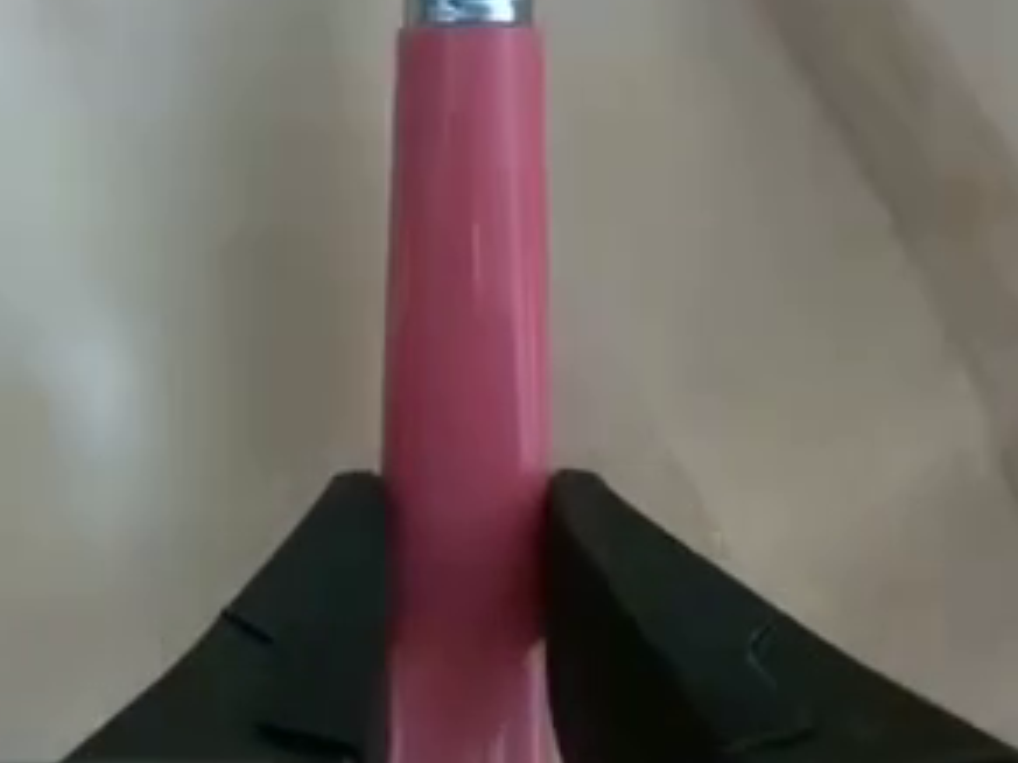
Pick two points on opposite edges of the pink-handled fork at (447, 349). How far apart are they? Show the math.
True size ≈ 1.5 cm
Edge pixels: (386, 349), (547, 349)
Size in pixels = 547 - 386 = 161 px
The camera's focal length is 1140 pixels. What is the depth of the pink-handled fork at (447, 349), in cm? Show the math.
Distance from the camera = focal length · true size / size in pixels = 1140 · 1.5 / 161 = 10.6 cm
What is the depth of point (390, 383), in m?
0.104
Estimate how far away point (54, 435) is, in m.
0.125
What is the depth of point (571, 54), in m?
0.126
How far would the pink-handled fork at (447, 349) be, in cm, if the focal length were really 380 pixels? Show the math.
Distance from the camera = focal length · true size / size in pixels = 380 · 1.5 / 161 = 3.5 cm
